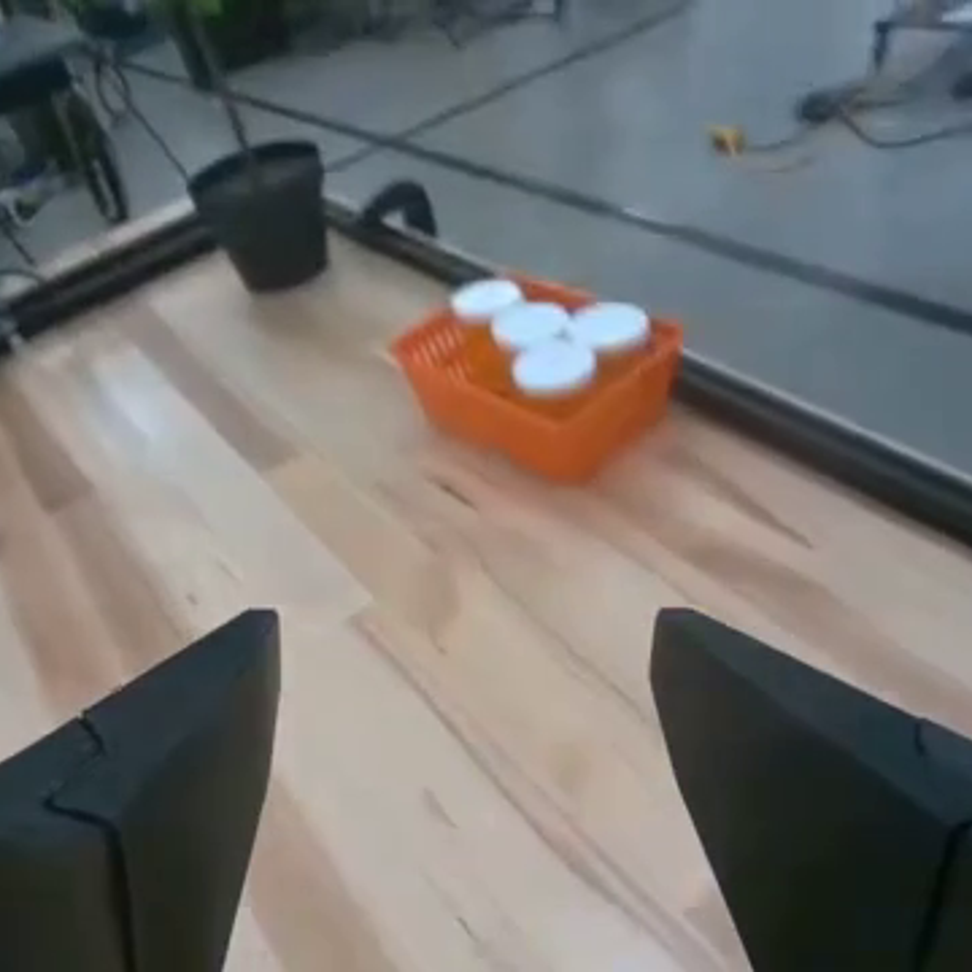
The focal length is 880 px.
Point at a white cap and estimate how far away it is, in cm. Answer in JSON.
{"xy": [557, 365], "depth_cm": 48.0}
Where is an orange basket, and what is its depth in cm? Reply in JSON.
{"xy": [562, 436], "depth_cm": 46.7}
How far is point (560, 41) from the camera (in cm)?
385.2
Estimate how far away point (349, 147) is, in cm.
349.3
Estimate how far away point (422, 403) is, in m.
0.579
